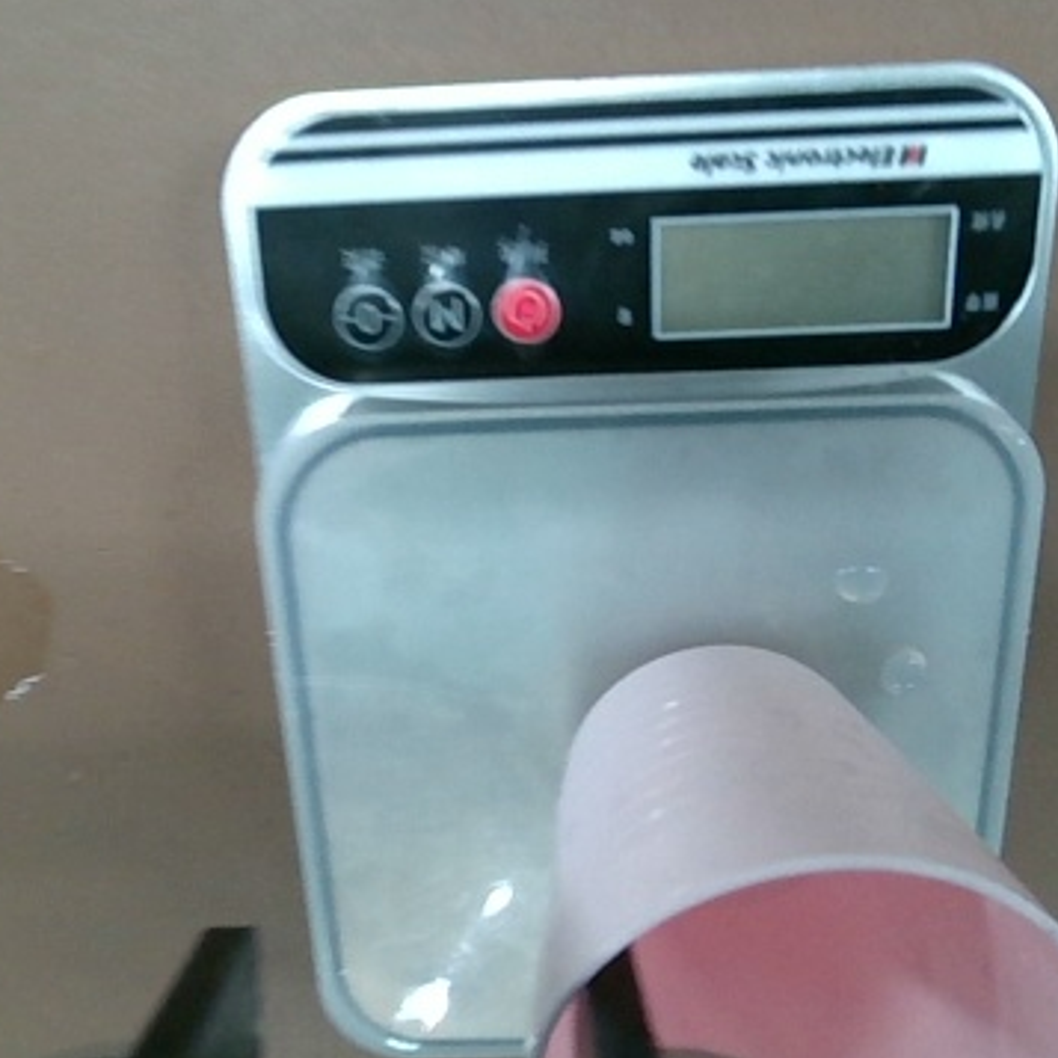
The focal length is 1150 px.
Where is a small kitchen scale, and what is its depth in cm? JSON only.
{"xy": [638, 368], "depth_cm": 21.4}
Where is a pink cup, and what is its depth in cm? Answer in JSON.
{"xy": [822, 932], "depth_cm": 21.0}
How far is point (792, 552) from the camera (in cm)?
21.3
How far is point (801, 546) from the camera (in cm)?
21.2
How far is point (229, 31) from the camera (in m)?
0.213
